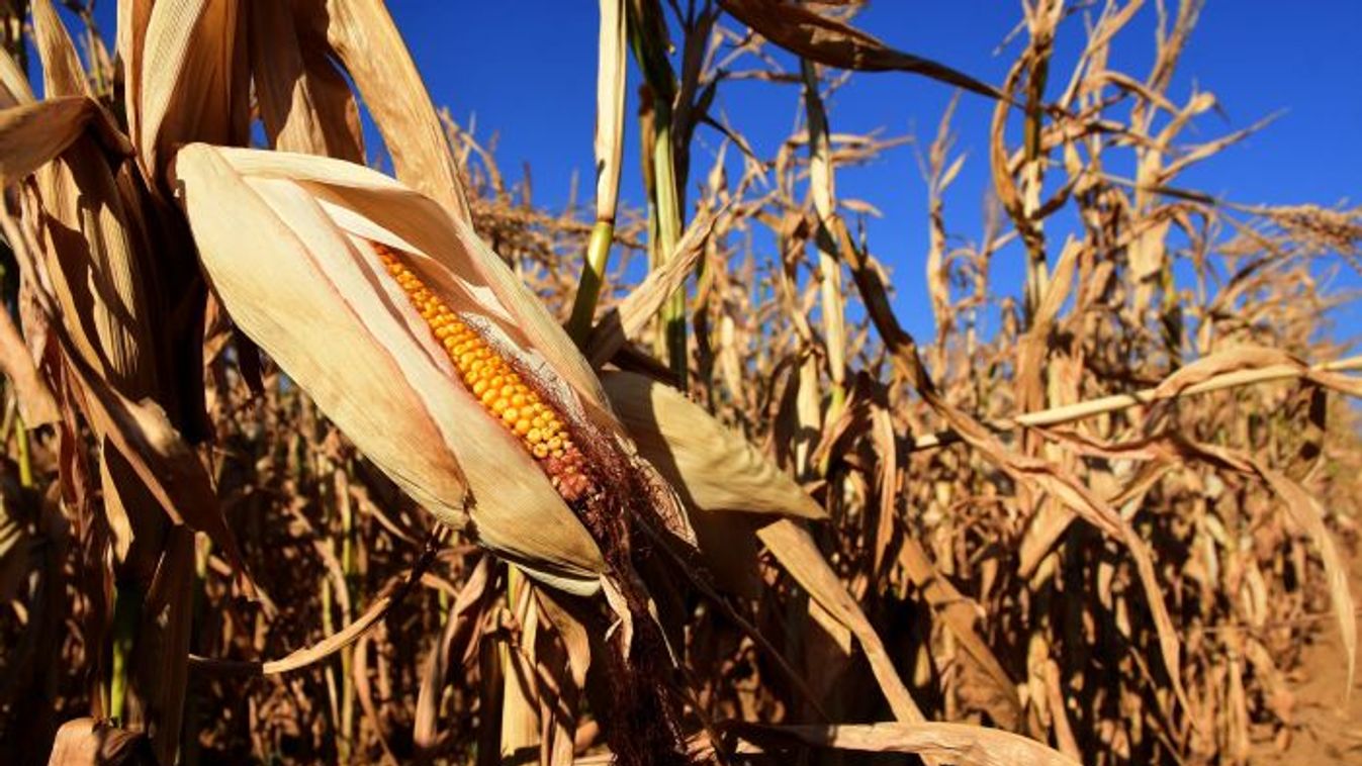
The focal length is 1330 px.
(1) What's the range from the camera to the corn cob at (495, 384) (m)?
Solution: 0.529
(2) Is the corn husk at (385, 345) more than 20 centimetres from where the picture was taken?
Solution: Yes
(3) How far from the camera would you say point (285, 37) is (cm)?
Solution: 62.7
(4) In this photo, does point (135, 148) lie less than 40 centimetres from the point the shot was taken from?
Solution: No
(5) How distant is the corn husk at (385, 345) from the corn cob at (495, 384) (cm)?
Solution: 4.6
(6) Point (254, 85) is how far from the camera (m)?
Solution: 0.635
